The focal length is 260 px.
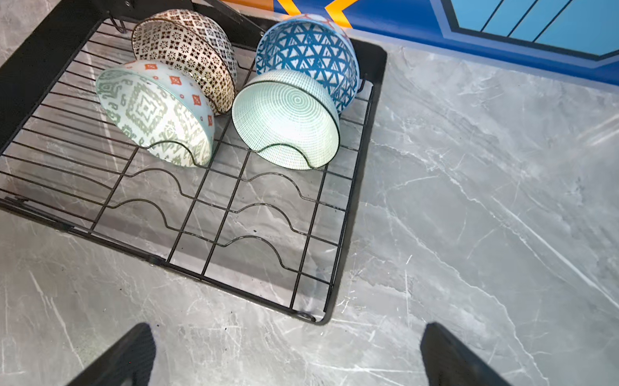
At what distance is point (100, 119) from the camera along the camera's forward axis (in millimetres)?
328

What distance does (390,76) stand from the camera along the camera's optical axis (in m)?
0.381

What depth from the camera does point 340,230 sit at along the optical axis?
298 millimetres

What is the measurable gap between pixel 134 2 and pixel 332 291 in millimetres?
428

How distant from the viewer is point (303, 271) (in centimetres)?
28.1

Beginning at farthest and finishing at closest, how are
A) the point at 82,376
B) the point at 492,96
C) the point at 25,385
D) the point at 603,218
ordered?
the point at 492,96 > the point at 603,218 > the point at 25,385 > the point at 82,376

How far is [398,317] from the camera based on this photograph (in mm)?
275

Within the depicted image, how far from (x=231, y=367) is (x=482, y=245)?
0.287 m

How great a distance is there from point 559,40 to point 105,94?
57.6 centimetres

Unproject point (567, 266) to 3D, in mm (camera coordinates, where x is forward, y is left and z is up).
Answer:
(305, -275, -73)

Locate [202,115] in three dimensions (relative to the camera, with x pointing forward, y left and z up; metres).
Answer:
(0.239, 0.101, 0.068)

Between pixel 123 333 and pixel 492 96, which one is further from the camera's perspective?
pixel 492 96

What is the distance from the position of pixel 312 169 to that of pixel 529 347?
271mm

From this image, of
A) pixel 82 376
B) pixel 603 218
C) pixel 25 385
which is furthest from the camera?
pixel 603 218

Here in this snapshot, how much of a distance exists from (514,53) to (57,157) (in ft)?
2.129

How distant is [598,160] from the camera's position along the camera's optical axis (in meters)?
0.354

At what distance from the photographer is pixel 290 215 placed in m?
0.299

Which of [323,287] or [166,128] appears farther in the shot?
[166,128]

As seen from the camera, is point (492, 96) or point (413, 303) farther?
point (492, 96)

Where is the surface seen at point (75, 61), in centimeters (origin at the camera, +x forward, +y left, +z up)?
(33.0, 31.7, 16.6)

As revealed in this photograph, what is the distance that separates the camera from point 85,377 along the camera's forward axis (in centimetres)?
6.5

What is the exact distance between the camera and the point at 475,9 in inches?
14.85

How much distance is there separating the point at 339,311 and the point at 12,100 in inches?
16.99
